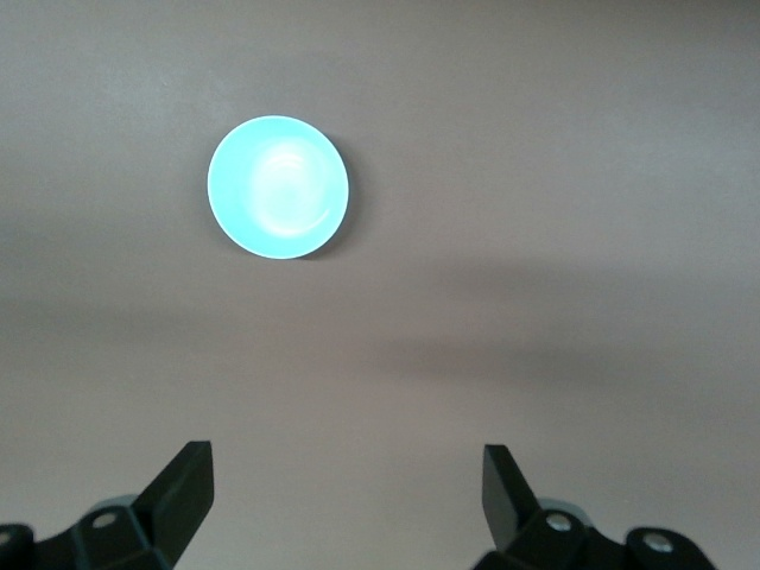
required TCP move to reach the blue bowl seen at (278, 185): left 8.3 cm, up 12.2 cm and forward 27.8 cm
